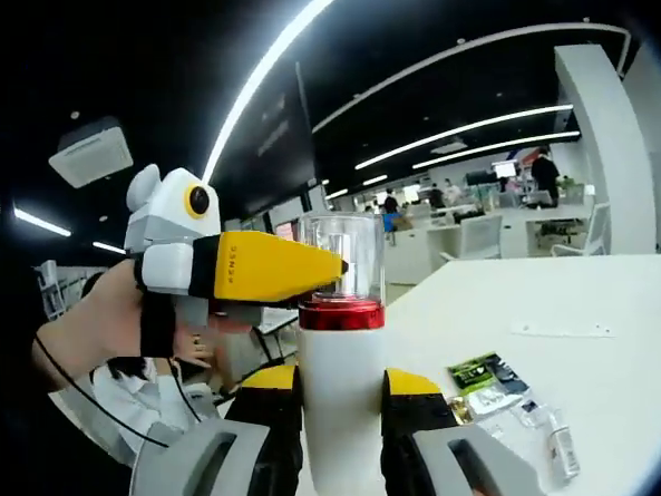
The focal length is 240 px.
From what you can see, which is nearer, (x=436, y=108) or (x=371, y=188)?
(x=436, y=108)

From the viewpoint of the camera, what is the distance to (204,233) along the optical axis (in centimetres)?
16.2

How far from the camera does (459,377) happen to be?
0.344 metres

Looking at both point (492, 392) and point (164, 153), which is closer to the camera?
point (492, 392)

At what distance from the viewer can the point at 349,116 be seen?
3.521 m

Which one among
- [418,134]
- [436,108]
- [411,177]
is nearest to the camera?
[436,108]

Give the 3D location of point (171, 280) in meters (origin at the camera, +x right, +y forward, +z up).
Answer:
(-0.070, 0.085, -0.013)

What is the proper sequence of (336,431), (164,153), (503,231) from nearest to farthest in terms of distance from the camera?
(336,431) < (503,231) < (164,153)

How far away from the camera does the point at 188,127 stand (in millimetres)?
2256

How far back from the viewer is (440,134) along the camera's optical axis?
13.579 ft

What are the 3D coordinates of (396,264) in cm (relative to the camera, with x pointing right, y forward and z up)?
(86.4, 300.4, -21.8)

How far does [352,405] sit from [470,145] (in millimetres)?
6009

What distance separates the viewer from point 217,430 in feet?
0.159

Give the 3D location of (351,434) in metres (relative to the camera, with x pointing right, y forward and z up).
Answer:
(0.008, 0.079, -0.081)

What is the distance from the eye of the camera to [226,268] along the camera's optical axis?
0.260 feet

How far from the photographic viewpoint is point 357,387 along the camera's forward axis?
82mm

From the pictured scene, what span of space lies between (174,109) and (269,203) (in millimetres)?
2337

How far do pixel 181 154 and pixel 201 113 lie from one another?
0.890 meters

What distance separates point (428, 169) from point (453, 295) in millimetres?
5306

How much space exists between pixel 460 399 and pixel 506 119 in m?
5.335

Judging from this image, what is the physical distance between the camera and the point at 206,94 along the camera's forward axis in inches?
72.48

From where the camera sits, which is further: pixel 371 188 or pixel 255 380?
pixel 371 188

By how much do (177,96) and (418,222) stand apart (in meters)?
3.323
